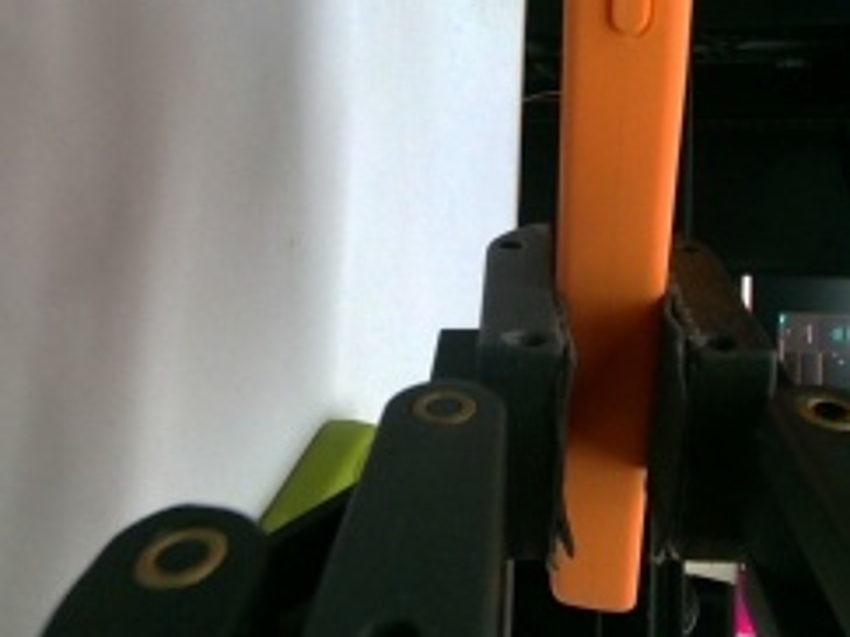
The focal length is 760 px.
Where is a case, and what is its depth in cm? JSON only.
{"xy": [624, 145], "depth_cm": 7.8}
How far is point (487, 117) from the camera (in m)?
0.409
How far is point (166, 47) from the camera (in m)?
0.154
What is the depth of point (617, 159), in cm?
7.9
